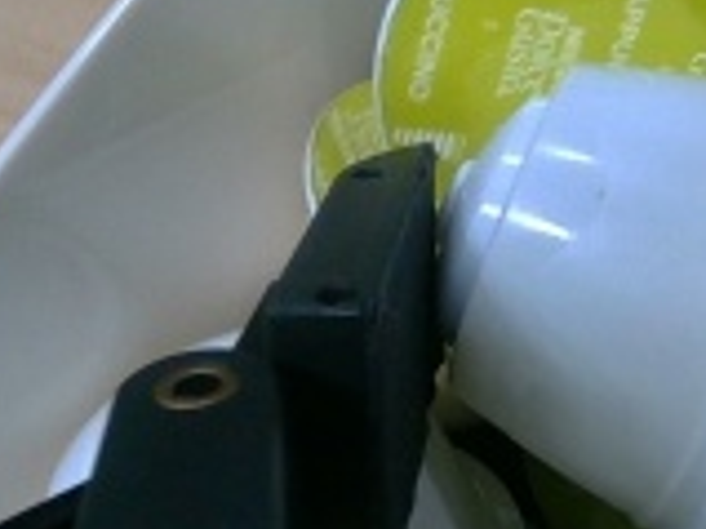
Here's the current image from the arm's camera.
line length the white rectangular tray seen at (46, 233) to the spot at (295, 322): 1.7 inches
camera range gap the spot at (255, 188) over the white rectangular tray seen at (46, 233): 1.0 inches
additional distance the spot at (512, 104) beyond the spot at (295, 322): 1.1 inches
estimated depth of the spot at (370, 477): 2.9 inches
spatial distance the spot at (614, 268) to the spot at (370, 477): 1.1 inches
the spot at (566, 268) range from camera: 3.3 inches
